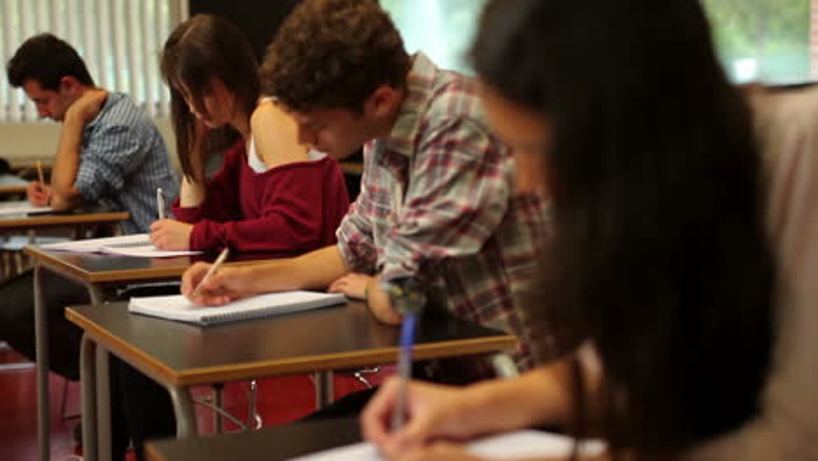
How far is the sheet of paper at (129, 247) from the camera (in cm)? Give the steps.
Edge pixels: (40, 246), (200, 253)
True size: about 37.6 cm
Size in pixels = sqrt((200 - 40)^2 + (253 - 246)^2) = 160 px
Focal length: about 2250 px
Depth = focal length * true size / size in pixels = 2250 * 37.6 / 160 = 528.8 cm
